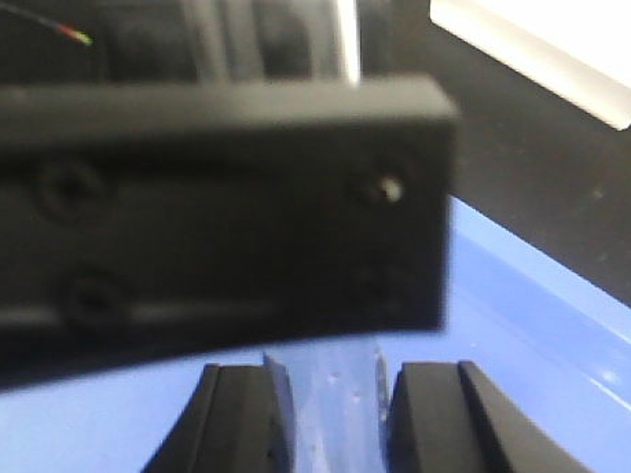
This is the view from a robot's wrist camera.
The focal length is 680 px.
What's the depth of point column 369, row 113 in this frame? 6.9 cm
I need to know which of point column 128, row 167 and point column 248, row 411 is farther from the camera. Point column 248, row 411
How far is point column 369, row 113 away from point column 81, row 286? 3.5 cm
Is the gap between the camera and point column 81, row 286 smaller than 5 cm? Nope
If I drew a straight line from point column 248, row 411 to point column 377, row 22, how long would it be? 6.0 cm
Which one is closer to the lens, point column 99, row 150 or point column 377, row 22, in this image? Point column 99, row 150
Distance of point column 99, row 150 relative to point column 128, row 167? 0.4 cm
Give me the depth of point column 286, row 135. 6.5 cm
